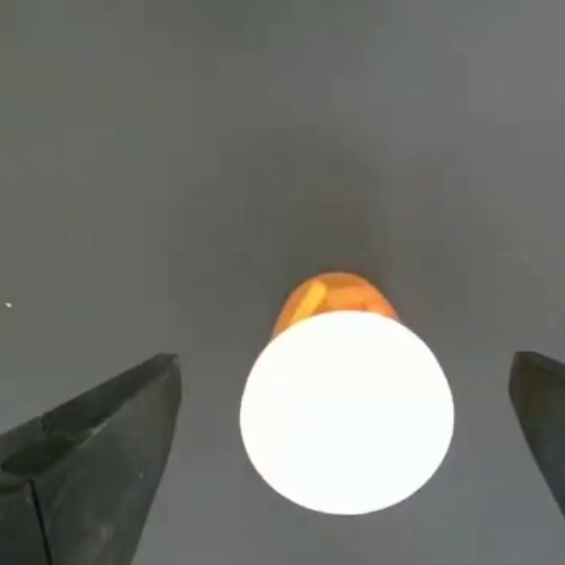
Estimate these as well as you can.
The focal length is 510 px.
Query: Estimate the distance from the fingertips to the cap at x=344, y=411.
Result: The cap at x=344, y=411 sits 0.8 cm from the gripper's fingertips.
